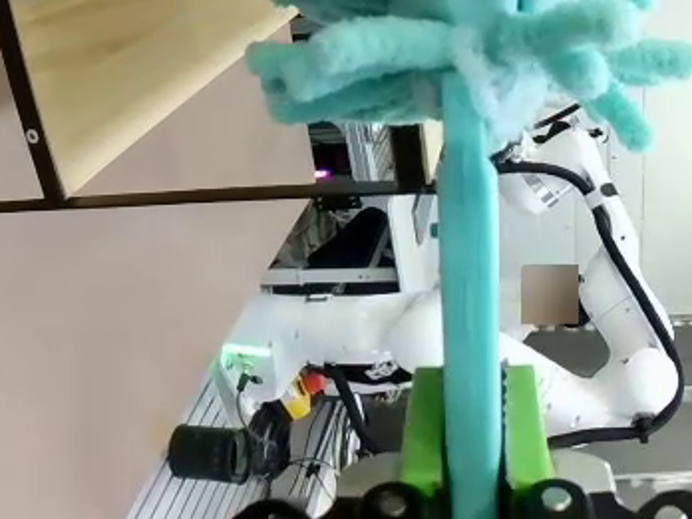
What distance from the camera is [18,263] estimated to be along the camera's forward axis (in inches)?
20.39

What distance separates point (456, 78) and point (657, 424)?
1010 mm

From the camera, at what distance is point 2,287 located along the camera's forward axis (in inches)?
19.71

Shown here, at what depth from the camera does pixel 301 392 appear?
128.6 cm

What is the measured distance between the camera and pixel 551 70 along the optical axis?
103mm

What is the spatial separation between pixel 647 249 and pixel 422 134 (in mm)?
4002

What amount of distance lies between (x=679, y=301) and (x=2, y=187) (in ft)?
13.72

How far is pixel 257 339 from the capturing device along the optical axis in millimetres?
1117

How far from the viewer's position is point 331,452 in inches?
55.21

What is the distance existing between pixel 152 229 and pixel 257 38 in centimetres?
24.7

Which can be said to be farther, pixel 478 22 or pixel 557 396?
pixel 557 396

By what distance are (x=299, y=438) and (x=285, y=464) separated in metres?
0.11

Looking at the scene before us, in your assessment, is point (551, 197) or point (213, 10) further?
point (551, 197)

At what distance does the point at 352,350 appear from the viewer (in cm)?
109.9

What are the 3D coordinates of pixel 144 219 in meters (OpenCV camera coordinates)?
(-0.201, -0.038, 0.700)

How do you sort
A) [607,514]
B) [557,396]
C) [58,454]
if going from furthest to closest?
[557,396]
[58,454]
[607,514]

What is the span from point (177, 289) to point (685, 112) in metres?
3.36

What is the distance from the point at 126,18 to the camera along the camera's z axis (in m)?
0.38

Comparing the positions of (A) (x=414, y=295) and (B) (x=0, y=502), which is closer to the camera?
(B) (x=0, y=502)

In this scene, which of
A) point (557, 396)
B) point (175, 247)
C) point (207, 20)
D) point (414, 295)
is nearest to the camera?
point (207, 20)

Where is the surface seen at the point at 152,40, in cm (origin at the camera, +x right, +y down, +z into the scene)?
(-11.7, -12.8, 40.7)

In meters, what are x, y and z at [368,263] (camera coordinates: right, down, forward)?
(0.077, 0.014, 2.455)

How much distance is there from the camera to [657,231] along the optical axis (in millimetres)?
3819
